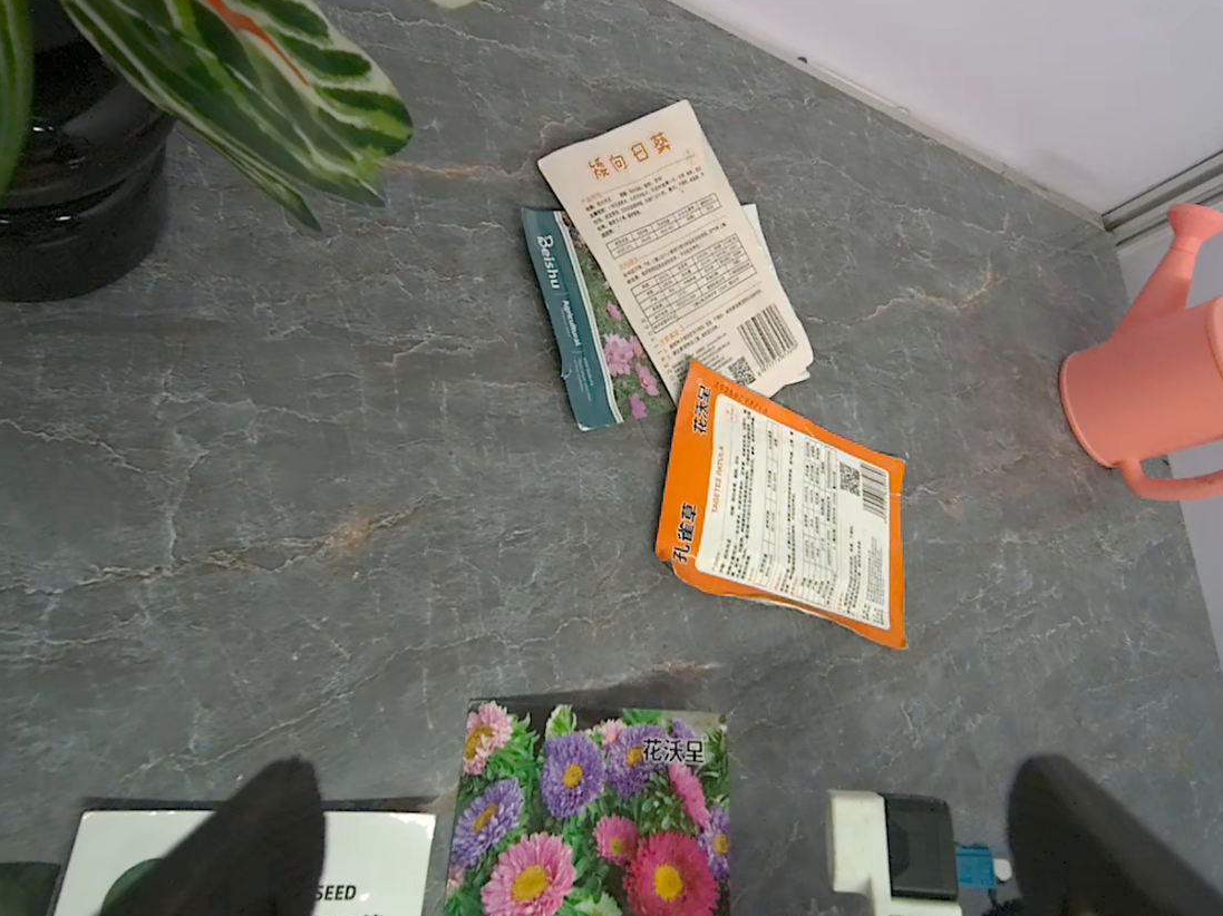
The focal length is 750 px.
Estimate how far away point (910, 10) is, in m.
0.556
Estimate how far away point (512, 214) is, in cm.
39.9
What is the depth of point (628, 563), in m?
0.370
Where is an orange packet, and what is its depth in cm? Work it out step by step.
Pixel: (778, 524)
Edges: (768, 600), (820, 429)
Apparent span = √((820 − 768)² + (600 − 429)²) = 179 px
True span ≈ 10.5 cm
Distance from the camera = focal length × true span ÷ apparent span = 750 × 10.5 ÷ 179 = 44.0 cm
